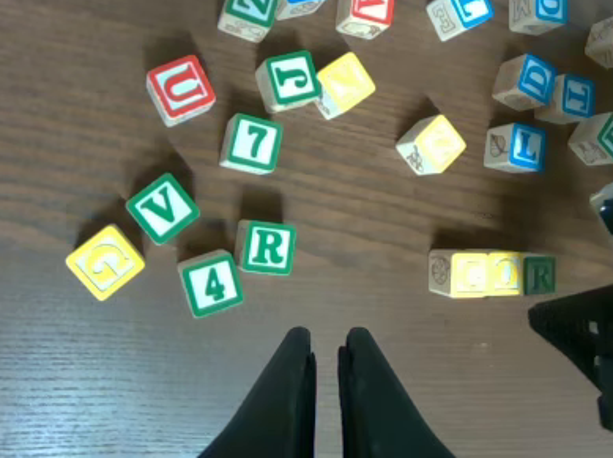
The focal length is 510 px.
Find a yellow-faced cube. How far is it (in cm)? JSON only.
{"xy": [347, 85], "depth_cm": 33.0}
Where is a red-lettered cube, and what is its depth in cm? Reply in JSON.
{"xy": [180, 88], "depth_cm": 29.5}
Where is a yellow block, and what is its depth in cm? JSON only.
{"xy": [106, 262], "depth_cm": 27.6}
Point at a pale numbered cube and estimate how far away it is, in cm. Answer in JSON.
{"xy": [460, 10], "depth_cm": 36.3}
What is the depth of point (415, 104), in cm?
38.0
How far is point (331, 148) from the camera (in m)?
0.36
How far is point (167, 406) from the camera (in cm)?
31.0
